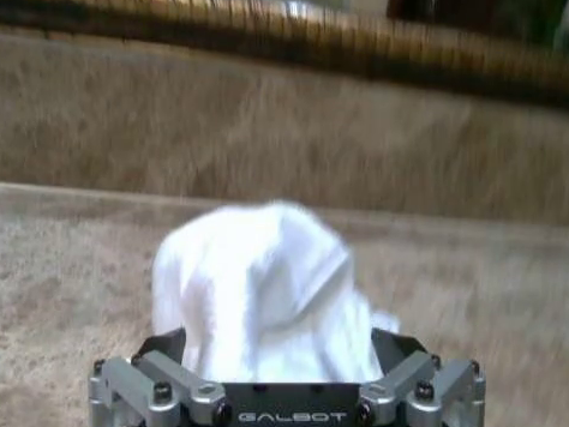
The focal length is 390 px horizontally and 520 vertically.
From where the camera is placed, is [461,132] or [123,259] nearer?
[123,259]

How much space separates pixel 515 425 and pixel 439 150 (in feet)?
0.85

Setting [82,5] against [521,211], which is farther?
[521,211]

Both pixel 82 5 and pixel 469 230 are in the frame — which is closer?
pixel 82 5

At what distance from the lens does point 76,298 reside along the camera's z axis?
0.994ft

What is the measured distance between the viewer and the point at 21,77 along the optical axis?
0.38 metres

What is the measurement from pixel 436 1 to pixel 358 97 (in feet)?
4.03

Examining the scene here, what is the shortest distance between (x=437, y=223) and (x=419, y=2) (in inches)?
49.04

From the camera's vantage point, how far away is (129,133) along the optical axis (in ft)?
1.35

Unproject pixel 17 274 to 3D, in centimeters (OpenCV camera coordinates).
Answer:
(-22.4, 3.8, 31.1)

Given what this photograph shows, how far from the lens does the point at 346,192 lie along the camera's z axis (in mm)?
480

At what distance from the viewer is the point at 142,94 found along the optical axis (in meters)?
0.40

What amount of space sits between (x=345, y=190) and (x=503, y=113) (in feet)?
0.66

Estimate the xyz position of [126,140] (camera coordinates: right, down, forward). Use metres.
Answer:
(-0.173, -0.060, 0.414)

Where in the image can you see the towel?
[256,289]

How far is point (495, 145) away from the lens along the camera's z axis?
49.4 centimetres

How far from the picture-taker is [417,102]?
458 mm

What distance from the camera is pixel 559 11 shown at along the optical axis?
2.089ft
